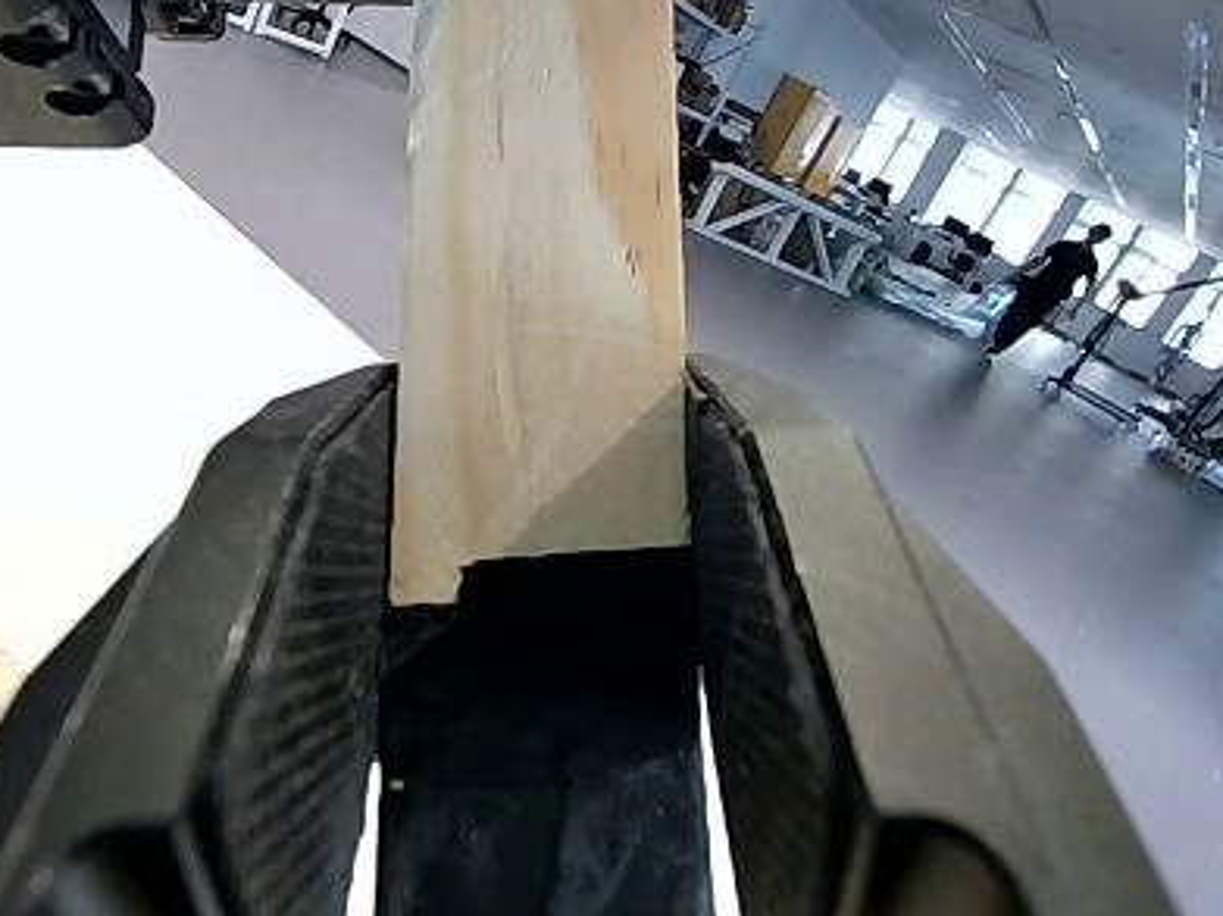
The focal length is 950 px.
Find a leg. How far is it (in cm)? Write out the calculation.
Location: (542, 204)
Edges: (408, 231), (680, 231)
Size in pixels = 680 - 408 = 272 px
Physical size ≈ 2.9 cm
Depth = focal length × physical size / size in pixels = 950 × 2.9 / 272 = 10.1 cm
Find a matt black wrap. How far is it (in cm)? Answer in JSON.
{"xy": [536, 748], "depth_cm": 9.1}
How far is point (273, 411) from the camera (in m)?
0.09
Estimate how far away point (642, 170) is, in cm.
10.3
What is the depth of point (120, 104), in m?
0.11
